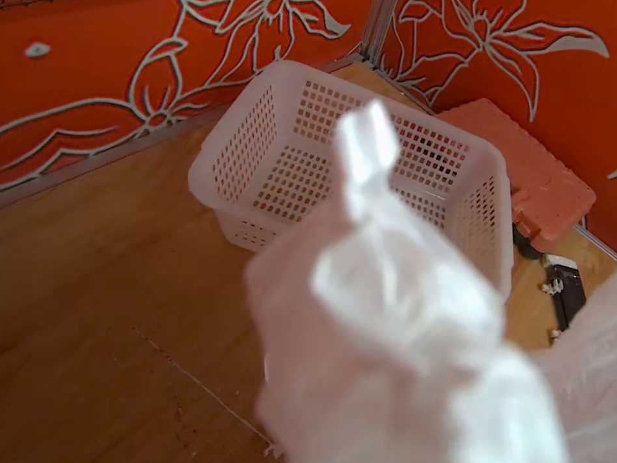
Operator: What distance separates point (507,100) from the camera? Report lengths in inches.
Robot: 28.9 inches
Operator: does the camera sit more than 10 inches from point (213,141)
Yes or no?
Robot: Yes
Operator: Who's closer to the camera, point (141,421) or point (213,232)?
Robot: Point (141,421)
